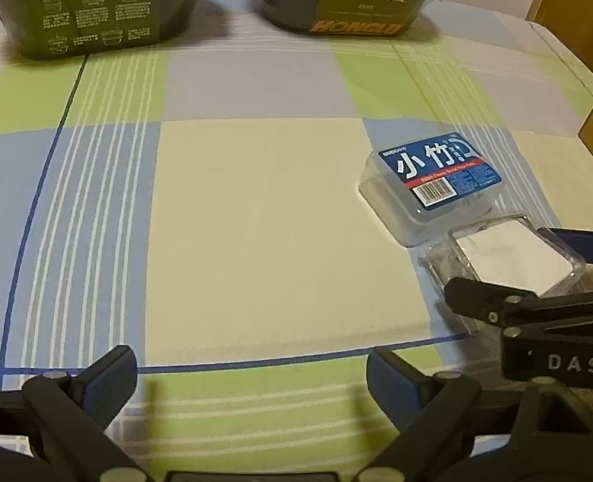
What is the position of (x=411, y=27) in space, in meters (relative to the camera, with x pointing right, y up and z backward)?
(0.133, 0.240, -0.452)

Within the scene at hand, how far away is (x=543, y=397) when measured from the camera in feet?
0.272

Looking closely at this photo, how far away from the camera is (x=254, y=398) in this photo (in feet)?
0.634

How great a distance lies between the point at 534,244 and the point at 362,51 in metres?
0.252

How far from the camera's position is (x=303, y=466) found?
0.178 metres

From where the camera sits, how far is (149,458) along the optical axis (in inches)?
6.62

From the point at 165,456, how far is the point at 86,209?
0.484 ft

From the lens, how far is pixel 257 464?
0.575 feet

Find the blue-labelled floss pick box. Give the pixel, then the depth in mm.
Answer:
(438, 178), 256 mm

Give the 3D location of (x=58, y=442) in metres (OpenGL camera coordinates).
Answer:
(-0.043, -0.037, -0.067)

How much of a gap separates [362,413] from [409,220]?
11.0 centimetres

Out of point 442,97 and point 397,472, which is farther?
point 442,97

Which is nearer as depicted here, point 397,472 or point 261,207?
point 397,472

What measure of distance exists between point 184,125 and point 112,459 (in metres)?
0.261

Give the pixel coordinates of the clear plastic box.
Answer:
(506,256)

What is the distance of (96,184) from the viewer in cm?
25.1

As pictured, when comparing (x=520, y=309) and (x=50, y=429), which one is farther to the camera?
(x=520, y=309)

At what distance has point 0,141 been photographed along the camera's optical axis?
26.0 centimetres

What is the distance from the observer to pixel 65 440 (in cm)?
6.7

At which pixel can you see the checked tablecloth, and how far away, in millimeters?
(167, 225), 243 millimeters
